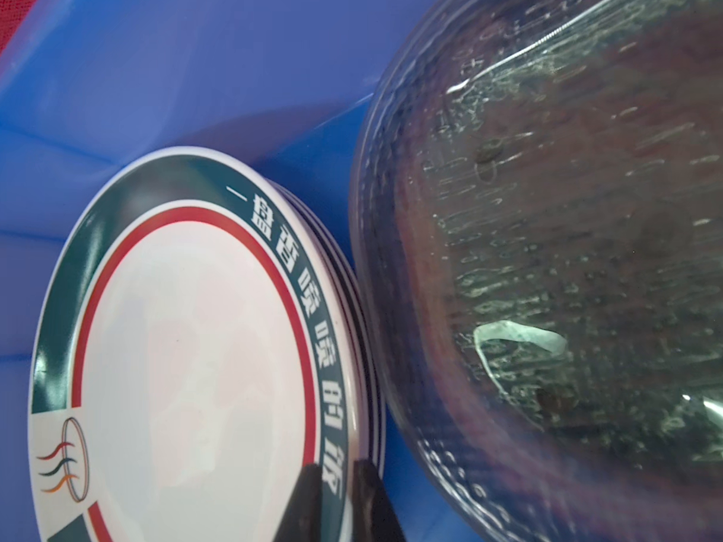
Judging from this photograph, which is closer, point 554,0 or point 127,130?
point 554,0

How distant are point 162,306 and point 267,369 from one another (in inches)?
2.43

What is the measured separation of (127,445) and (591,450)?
0.589 feet

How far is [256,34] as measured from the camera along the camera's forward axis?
0.114 metres

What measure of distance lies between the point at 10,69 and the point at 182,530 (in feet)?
0.531

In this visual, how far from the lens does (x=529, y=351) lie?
0.111 meters

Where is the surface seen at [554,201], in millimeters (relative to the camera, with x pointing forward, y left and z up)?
(110, -51, 18)

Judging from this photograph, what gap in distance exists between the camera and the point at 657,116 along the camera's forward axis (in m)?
0.099

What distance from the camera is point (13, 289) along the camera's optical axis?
193 mm

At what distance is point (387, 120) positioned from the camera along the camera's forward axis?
0.120 m

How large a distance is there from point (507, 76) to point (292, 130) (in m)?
0.088

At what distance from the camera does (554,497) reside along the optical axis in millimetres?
101

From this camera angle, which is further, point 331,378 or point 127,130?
point 127,130

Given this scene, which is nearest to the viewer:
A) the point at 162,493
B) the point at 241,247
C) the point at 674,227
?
the point at 674,227

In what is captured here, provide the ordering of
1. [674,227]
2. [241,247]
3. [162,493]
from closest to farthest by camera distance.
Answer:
[674,227] < [241,247] < [162,493]

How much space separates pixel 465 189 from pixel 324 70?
0.063m

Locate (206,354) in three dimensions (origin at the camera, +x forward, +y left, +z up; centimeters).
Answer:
(15.5, 6.2, -3.1)

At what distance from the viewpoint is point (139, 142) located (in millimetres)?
150

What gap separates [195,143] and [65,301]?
0.099 m

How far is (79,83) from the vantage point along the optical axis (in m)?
0.116

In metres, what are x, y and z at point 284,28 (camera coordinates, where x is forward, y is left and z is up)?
(0.114, 0.023, 0.067)

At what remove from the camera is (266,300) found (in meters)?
0.136

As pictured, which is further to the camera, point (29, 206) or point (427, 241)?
point (29, 206)
